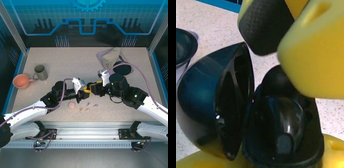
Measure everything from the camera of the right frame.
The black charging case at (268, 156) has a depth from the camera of 60mm.
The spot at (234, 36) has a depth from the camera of 604mm.
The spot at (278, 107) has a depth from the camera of 62mm.
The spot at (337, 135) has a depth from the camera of 407mm.
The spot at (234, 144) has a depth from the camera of 65mm.
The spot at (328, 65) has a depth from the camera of 51mm.
